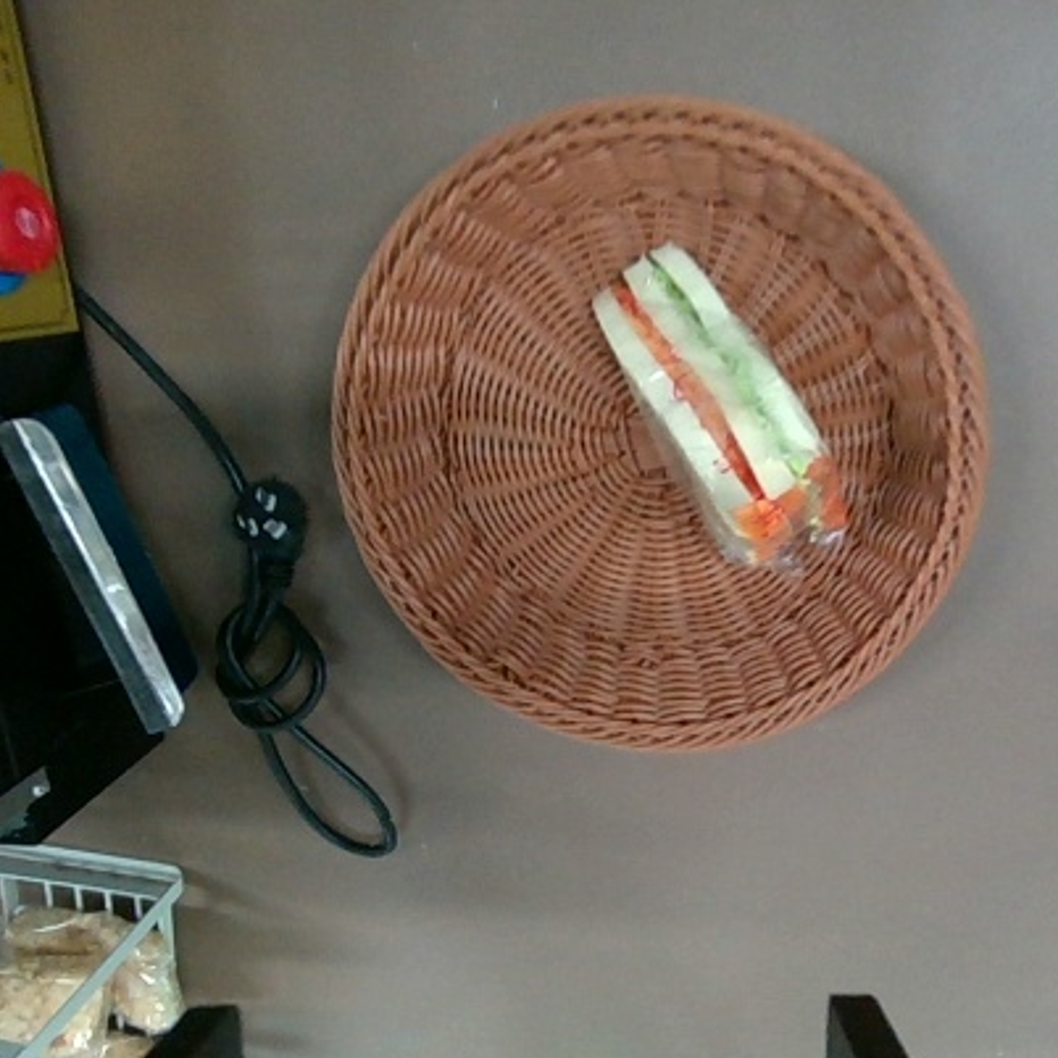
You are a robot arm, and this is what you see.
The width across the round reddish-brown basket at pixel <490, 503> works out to twenty-nine centimetres.
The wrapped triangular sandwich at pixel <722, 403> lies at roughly forty centimetres from the camera.
